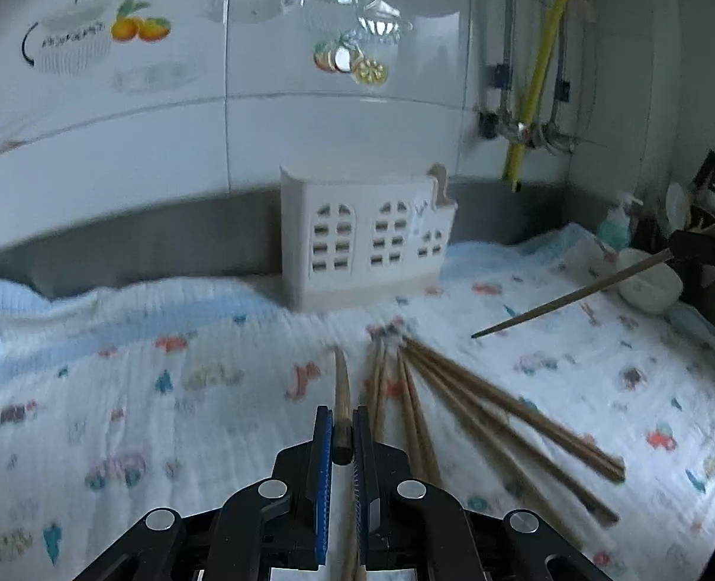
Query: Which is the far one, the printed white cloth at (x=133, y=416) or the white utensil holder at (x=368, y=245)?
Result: That's the white utensil holder.
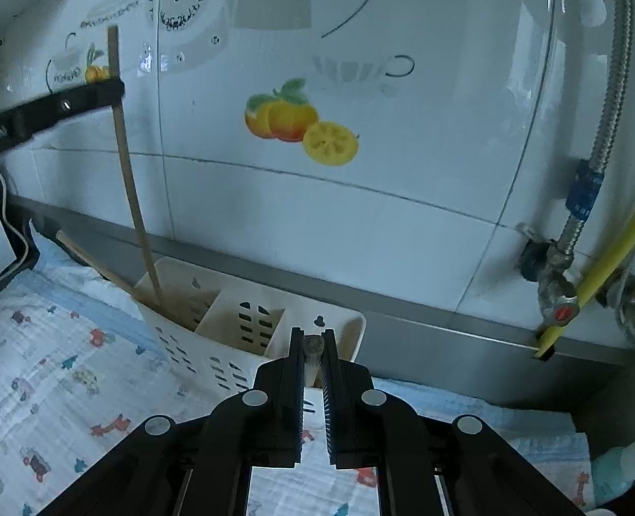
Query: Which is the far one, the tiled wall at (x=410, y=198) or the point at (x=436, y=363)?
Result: That's the point at (x=436, y=363).
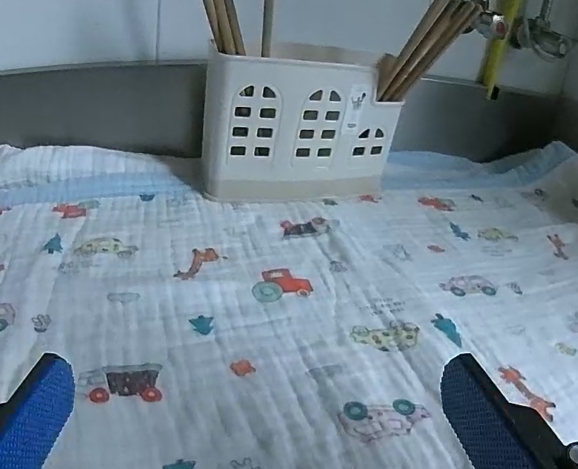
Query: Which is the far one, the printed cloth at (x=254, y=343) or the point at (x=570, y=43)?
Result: That's the point at (x=570, y=43).
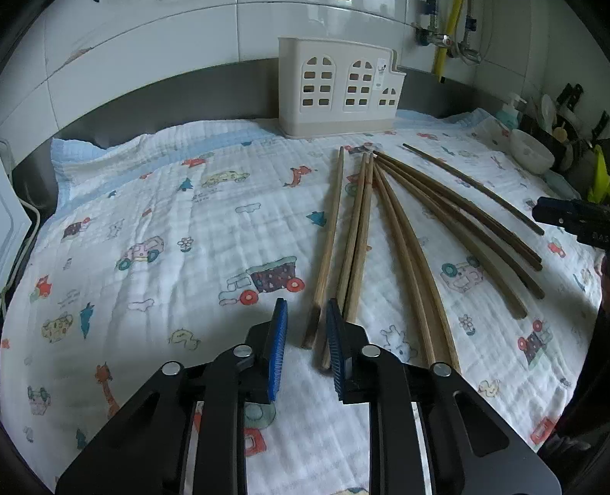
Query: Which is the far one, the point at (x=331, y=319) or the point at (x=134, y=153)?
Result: That's the point at (x=134, y=153).
